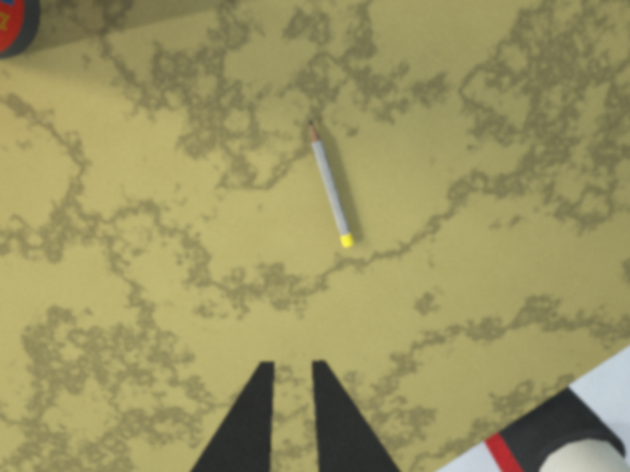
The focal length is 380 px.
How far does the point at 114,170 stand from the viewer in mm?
244

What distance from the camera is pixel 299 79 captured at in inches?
9.21

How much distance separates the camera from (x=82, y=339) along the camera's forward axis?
0.935ft

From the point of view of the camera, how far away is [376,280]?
286 millimetres

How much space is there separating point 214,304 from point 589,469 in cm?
33.6

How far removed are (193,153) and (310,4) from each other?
0.11m

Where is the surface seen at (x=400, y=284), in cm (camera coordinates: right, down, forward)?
(6.5, 3.8, 28.9)

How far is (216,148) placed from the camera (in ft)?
0.80

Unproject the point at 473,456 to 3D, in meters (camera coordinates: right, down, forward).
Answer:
(0.574, 0.807, 1.357)

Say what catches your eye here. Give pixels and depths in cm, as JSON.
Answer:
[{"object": "pencil", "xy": [330, 187], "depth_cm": 25.2}]

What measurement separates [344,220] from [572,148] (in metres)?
0.16

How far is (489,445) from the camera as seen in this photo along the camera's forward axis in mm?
1263

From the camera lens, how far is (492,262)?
0.946 feet

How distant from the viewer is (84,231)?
0.26 meters

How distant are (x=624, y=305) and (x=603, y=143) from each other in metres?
0.14
